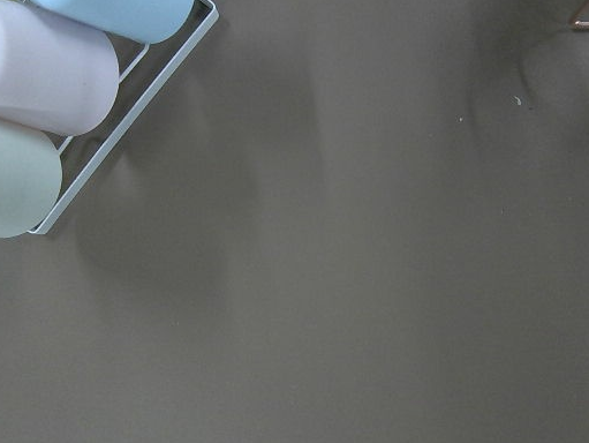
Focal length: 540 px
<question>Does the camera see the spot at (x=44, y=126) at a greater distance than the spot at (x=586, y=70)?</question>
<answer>no</answer>
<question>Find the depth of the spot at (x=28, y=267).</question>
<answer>~421 mm</answer>
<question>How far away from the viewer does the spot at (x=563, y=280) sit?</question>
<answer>~398 mm</answer>
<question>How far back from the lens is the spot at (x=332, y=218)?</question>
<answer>~412 mm</answer>
